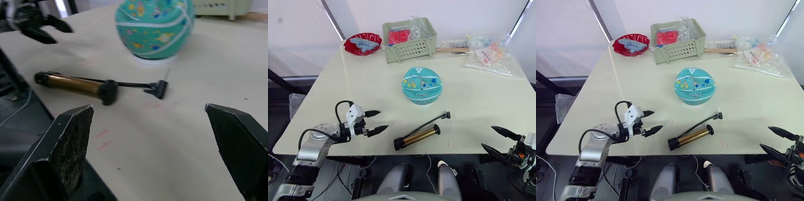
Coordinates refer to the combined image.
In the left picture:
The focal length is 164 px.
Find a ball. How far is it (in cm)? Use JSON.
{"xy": [155, 27], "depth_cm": 28.6}
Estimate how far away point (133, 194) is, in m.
0.176
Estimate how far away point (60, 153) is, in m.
0.060
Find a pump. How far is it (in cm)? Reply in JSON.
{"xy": [79, 84], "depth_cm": 29.6}
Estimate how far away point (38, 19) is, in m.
0.365
